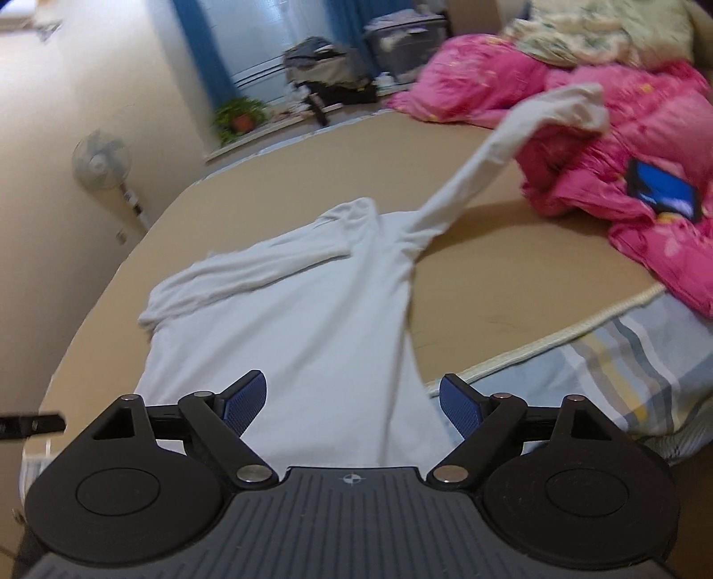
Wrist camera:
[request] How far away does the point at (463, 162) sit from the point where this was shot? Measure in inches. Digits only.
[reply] 30.3
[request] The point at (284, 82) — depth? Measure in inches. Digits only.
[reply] 94.6
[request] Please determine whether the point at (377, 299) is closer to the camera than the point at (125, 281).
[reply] Yes
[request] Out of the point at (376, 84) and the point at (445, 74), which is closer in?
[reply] point at (445, 74)
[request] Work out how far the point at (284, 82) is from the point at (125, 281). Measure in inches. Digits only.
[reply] 93.6
